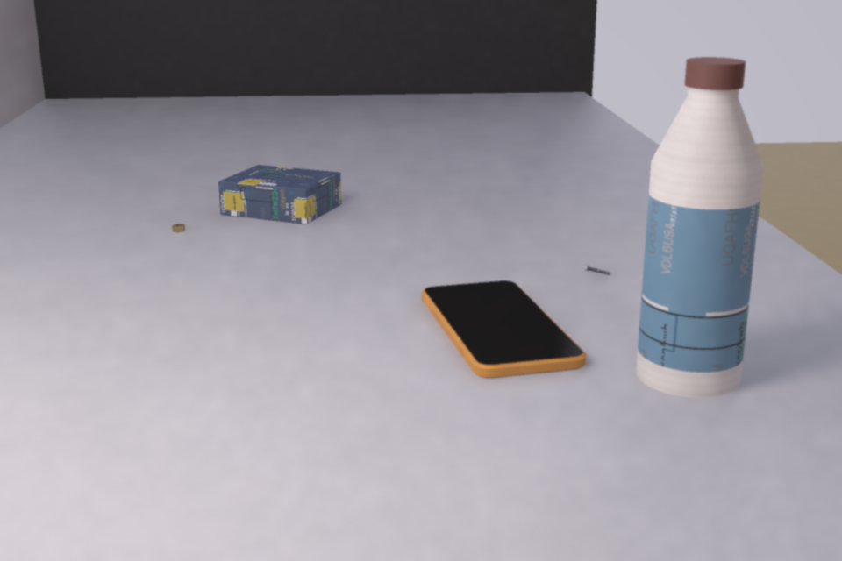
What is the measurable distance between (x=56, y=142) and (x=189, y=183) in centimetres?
27.9

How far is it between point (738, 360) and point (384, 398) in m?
0.196

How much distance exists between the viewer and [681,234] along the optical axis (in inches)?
22.01

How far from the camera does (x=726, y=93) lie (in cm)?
54.7

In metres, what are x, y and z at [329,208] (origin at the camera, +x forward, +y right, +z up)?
(0.945, -0.081, 0.064)

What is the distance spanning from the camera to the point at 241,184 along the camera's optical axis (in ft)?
3.016

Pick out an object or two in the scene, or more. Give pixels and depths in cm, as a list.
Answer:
- box (280, 194): 90.8 cm
- bottle (701, 238): 55.6 cm

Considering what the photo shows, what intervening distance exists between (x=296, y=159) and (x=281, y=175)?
0.671ft

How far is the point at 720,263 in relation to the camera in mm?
559

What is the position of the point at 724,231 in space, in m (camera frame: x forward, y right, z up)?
(0.554, 0.158, 0.025)

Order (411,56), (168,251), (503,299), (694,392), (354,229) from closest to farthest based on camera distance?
(694,392) → (503,299) → (168,251) → (354,229) → (411,56)

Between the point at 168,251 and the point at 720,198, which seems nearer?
the point at 720,198

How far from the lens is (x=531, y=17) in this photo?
5.044 feet

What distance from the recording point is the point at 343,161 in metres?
1.138

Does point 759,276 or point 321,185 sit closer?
point 759,276

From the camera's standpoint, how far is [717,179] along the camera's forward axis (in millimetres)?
544

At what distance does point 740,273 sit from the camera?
56.6 centimetres

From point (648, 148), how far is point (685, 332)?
66.2 cm
